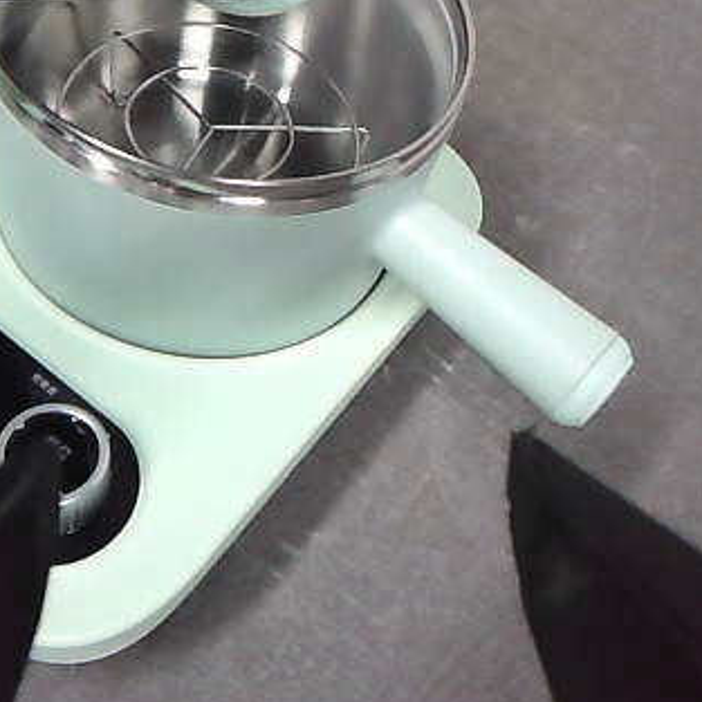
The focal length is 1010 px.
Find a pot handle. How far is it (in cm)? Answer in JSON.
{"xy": [557, 353], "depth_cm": 29.1}
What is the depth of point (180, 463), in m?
0.316
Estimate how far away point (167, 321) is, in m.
0.323
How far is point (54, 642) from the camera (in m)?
0.279
